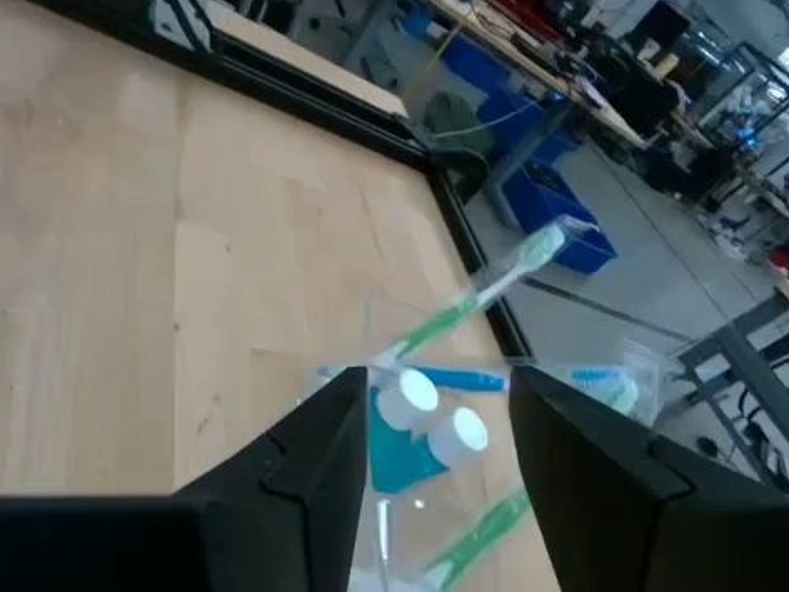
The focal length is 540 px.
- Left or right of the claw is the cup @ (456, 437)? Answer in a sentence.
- Relative to the end effector, the cup @ (456, 437) falls on the right.
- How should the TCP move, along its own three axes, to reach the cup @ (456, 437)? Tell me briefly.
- Move 0.021 m right, 0.094 m down and 0.114 m forward.
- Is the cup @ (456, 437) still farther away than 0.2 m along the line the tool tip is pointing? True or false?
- false
